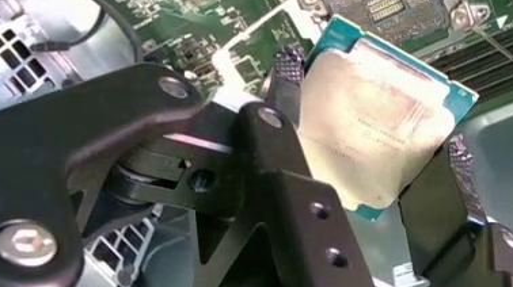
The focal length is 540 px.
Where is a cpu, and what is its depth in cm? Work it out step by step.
Location: (380, 122)
Edges: (300, 87), (427, 159)
Apparent size = √((427 - 300)² + (159 - 87)²) = 146 px
True size ≈ 4.0 cm
Distance from the camera = focal length × true size / apparent size = 540 × 4.0 / 146 = 14.8 cm
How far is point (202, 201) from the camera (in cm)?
11.0
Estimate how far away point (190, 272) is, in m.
0.36
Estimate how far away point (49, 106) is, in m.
0.08
